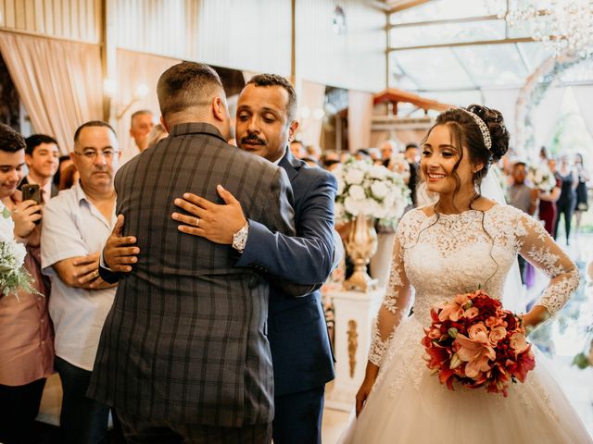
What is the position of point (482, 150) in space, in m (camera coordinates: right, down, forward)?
(0.69, -0.27, 2.32)

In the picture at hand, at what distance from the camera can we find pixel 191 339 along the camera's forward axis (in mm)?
1594

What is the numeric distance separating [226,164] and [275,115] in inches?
18.4

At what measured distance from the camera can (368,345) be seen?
14.0ft

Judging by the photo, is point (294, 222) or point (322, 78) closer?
point (294, 222)

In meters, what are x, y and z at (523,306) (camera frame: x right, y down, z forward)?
(1.01, 0.38, 2.79)

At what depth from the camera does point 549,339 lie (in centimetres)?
184

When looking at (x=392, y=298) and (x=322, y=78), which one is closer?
(x=392, y=298)

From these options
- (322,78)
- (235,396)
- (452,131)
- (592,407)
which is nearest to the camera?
(235,396)

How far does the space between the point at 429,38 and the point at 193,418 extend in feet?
52.9

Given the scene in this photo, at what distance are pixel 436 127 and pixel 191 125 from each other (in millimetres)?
1031

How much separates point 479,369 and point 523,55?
601 inches

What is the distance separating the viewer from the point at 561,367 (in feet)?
16.4

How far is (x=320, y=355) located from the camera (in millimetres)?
2076

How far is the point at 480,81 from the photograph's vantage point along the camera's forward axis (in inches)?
635

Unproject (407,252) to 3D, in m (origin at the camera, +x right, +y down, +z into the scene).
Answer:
(0.42, 0.12, 2.39)

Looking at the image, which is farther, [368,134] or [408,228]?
[368,134]

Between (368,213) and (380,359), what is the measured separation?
2068mm

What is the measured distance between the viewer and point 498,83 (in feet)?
52.1

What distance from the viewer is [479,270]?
89.0 inches

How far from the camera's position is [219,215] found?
1.59 meters

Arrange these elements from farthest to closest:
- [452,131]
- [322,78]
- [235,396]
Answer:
[322,78], [452,131], [235,396]

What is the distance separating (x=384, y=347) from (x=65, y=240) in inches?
52.9
